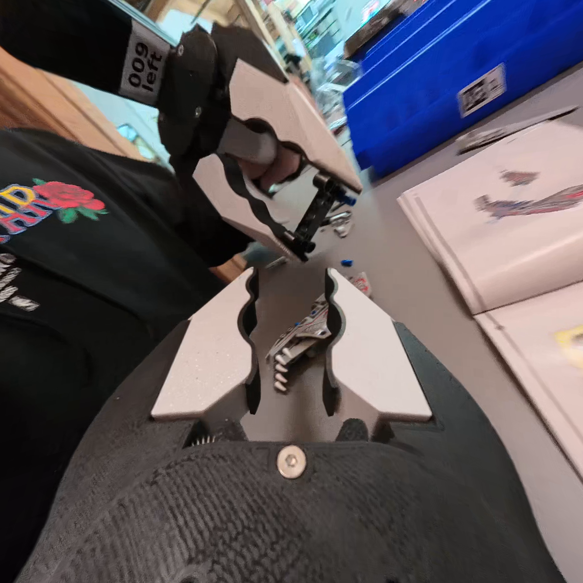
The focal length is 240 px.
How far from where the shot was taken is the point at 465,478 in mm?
51

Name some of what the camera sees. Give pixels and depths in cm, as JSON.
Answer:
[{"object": "blue bin", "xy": [441, 79], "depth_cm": 27.1}, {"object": "grey built sub-assembly", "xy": [299, 340], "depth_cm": 20.8}, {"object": "beam", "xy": [312, 217], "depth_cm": 13.0}]

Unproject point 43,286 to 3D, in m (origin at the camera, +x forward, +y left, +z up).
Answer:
(0.228, 0.231, 0.005)

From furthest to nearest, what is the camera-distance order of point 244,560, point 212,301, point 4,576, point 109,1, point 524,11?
point 524,11 > point 4,576 > point 109,1 > point 212,301 > point 244,560

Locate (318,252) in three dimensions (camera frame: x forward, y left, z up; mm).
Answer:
(326, -37, 52)

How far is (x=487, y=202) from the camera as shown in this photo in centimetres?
20.3

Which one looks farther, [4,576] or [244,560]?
[4,576]

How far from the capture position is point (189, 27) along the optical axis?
418.1 centimetres

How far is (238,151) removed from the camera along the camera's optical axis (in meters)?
0.181

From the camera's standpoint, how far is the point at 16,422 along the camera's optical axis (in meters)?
0.184

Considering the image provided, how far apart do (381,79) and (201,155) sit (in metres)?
0.442

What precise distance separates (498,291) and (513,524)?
13.3 cm

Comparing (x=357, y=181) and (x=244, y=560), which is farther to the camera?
(x=357, y=181)

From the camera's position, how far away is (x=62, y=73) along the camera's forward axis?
0.126 meters

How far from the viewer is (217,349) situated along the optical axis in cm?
8.0

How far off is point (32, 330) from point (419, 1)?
1502 mm

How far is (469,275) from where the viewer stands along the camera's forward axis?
152 millimetres

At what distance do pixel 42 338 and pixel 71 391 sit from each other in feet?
0.174
